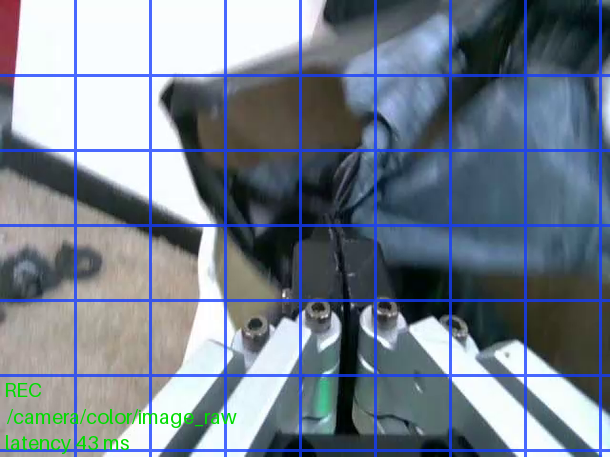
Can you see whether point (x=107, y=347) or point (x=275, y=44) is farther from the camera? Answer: point (x=275, y=44)
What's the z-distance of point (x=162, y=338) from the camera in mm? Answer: 469mm
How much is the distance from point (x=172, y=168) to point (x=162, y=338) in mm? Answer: 224mm
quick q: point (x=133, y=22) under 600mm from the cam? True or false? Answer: true
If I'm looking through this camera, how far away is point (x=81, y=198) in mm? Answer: 547mm
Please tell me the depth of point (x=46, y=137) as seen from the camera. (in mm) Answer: 513mm
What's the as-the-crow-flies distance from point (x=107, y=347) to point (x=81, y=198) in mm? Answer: 243mm
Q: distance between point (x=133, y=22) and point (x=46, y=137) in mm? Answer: 217mm
